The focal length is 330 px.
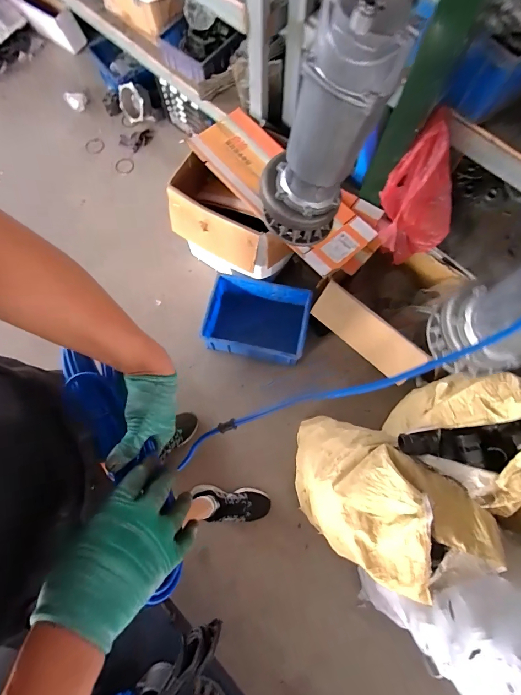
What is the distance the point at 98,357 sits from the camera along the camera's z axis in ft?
1.292

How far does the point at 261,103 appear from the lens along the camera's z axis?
123.9 cm

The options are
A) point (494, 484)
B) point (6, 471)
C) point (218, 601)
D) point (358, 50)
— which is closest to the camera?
point (6, 471)

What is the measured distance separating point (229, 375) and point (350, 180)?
89.8 cm

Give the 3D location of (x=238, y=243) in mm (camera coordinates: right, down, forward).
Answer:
(-75, -356, 1131)

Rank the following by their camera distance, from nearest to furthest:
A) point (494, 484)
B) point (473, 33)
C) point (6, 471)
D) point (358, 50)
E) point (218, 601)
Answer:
point (6, 471), point (358, 50), point (473, 33), point (494, 484), point (218, 601)

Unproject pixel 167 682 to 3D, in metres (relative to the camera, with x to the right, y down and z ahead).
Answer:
(-0.220, 0.793, 0.781)

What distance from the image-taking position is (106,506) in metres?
0.338

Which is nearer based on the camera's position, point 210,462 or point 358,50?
point 358,50

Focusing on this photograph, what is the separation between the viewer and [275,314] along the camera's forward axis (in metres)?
1.439

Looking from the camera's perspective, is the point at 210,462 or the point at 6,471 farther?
the point at 210,462

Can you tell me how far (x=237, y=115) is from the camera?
1204mm

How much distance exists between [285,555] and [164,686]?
65.4 centimetres

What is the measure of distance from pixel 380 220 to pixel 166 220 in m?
1.110

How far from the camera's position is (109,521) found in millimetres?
330

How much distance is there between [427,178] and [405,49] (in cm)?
55.1

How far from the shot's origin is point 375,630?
42.92 inches

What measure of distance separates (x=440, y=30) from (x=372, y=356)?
0.870 m

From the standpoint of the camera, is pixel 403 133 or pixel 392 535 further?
pixel 403 133

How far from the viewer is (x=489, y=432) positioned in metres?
0.879

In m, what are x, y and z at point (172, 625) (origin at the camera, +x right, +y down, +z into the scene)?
(-0.253, 0.798, 0.945)

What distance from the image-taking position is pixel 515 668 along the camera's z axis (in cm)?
72.1

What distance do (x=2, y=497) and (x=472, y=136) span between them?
1.096 metres
